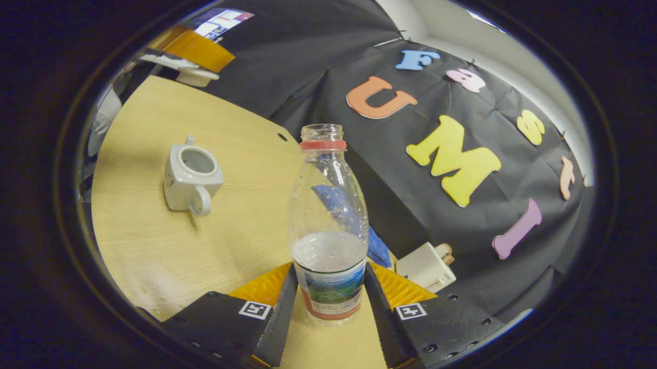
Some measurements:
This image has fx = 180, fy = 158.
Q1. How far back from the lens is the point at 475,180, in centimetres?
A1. 48cm

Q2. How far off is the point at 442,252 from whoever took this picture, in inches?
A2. 16in

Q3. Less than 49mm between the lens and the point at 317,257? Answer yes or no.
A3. no

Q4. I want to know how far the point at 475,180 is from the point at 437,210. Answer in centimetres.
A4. 20cm

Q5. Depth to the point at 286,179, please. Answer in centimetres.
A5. 42cm

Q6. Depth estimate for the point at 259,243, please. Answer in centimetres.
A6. 21cm

